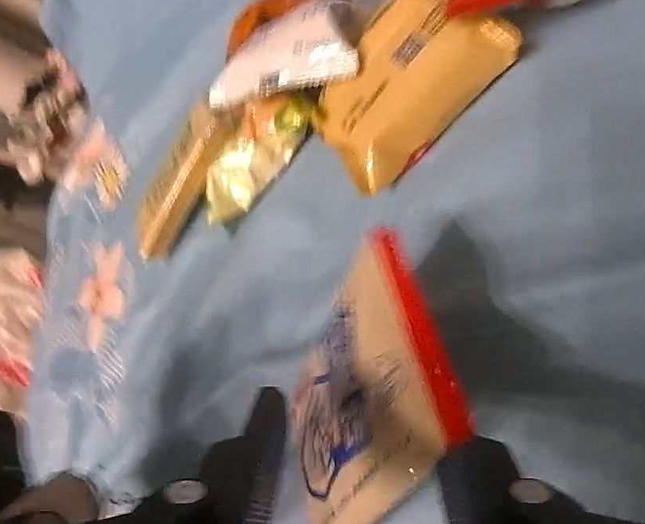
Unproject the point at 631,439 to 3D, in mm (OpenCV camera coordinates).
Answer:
(81, 47, 104)

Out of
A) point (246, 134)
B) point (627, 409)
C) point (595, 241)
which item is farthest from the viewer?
point (246, 134)

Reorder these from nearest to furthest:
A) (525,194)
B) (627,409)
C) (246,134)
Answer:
(627,409) < (525,194) < (246,134)

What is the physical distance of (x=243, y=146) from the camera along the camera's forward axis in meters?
0.24

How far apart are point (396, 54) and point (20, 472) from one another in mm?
243

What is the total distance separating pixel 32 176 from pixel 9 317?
25.9 cm

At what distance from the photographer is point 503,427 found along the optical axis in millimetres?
131

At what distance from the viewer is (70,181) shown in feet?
1.61

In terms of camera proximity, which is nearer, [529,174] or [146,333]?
[529,174]

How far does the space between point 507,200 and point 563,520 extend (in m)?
0.11

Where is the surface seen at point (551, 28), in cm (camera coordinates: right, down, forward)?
(9.0, -9.5, 16.5)

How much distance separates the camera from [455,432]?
0.311ft

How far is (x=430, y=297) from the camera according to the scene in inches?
6.47

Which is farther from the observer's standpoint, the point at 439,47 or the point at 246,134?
the point at 246,134

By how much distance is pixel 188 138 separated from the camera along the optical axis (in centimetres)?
27.8

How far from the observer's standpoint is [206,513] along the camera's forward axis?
75 mm

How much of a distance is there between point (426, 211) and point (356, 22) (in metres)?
0.10

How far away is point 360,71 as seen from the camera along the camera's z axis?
0.19 metres

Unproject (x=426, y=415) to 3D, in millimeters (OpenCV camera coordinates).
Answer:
(23, 34, 102)

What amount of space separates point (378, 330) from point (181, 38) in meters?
0.41

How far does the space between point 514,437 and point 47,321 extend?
1.493ft

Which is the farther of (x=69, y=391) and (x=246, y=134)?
(x=69, y=391)

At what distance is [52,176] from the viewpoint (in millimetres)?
639
